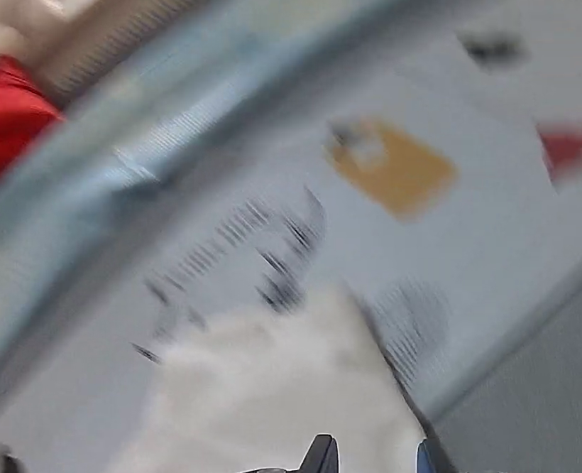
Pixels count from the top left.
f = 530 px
<question>Can you see whether the spot at column 248, row 214 or the white garment located at column 275, row 403 is farther from the camera?</question>
<answer>The spot at column 248, row 214.</answer>
<question>Can you see whether the spot at column 519, row 31 or the spot at column 231, row 388 is farther from the camera?</question>
<answer>The spot at column 519, row 31.</answer>
<question>Can you see whether the spot at column 425, row 281 or the spot at column 403, row 412 is farther from the camera?</question>
<answer>The spot at column 425, row 281.</answer>
<question>Can you see whether the spot at column 367, row 359 or the spot at column 79, row 128 is farther from the camera?</question>
<answer>The spot at column 79, row 128.</answer>
<question>Estimate the distance that separates the spot at column 403, row 412 and the white garment located at column 275, row 403.</question>
<answer>Around 7.6cm.</answer>
<question>So how far is the spot at column 231, row 388 from the spot at column 425, row 281?</question>
<answer>Around 13.8cm.</answer>
